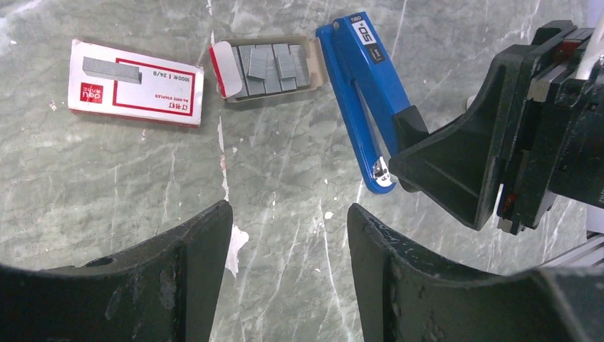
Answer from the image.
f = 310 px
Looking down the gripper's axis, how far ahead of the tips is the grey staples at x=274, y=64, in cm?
12.4 centimetres.
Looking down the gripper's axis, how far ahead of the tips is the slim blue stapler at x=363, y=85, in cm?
12.3 centimetres.
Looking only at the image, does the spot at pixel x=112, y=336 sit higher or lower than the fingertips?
Lower.
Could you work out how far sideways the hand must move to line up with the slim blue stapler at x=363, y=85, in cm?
5.3 centimetres to the right.
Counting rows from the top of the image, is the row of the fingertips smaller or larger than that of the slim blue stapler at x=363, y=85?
Larger.
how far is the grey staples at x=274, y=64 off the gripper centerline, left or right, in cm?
1.5 centimetres to the left.
